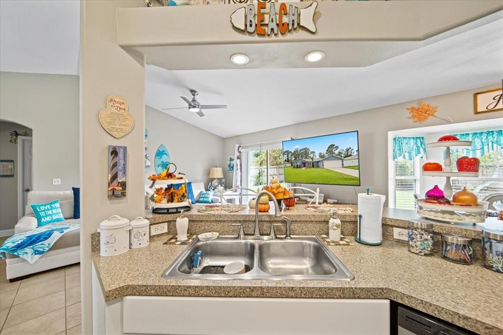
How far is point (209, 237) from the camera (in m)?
1.361
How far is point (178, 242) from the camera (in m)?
1.348
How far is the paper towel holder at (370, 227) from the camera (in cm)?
131.9
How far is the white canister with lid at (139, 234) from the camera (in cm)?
123.9
